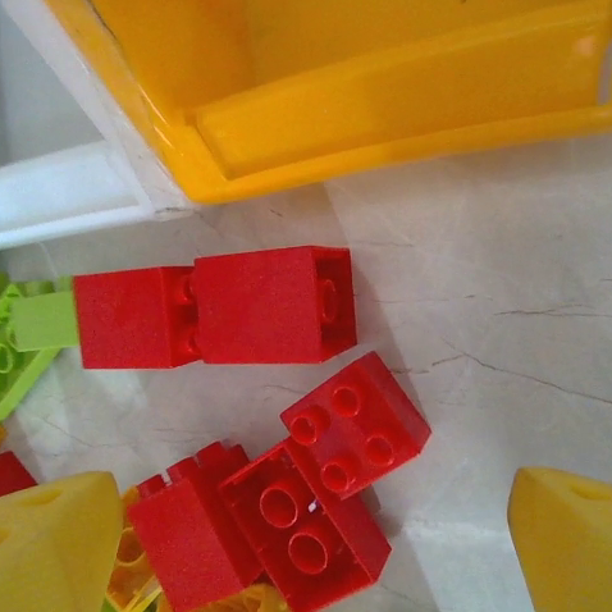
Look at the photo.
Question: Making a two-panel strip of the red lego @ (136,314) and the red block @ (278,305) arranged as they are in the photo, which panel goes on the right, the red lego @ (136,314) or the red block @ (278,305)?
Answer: the red block

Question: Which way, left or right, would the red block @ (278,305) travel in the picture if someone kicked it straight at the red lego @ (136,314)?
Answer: left

